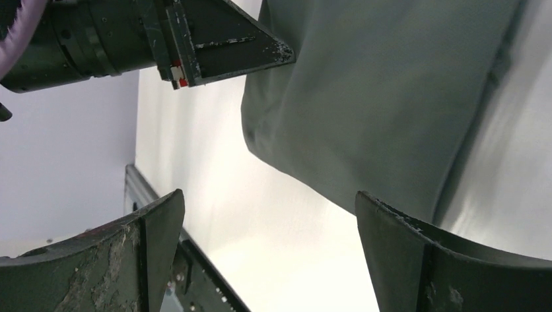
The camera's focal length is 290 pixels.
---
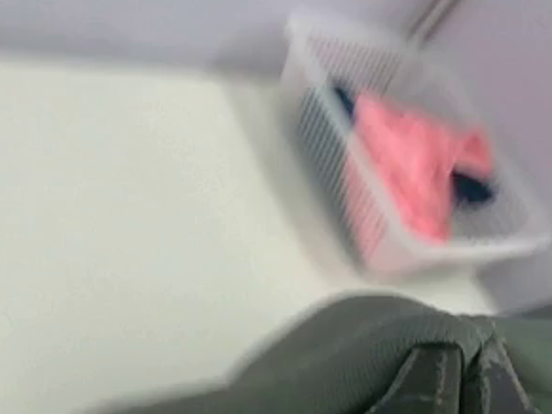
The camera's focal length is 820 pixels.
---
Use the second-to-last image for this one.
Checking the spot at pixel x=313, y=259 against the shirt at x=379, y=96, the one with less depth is the shirt at x=379, y=96.
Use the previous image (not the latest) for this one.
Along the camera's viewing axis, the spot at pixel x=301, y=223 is 27.7 cm out.
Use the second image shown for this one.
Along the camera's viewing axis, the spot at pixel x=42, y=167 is 79.0 cm out.
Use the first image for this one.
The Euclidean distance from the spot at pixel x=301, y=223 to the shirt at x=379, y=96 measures 14.2 cm.
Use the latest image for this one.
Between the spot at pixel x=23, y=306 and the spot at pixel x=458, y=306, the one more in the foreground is the spot at pixel x=23, y=306.
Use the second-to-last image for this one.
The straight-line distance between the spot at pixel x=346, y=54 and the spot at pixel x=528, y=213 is 14.8 cm.
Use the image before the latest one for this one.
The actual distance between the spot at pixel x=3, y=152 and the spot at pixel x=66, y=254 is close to 72.4 cm.
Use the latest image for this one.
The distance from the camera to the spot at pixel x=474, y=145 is 103.3 cm.
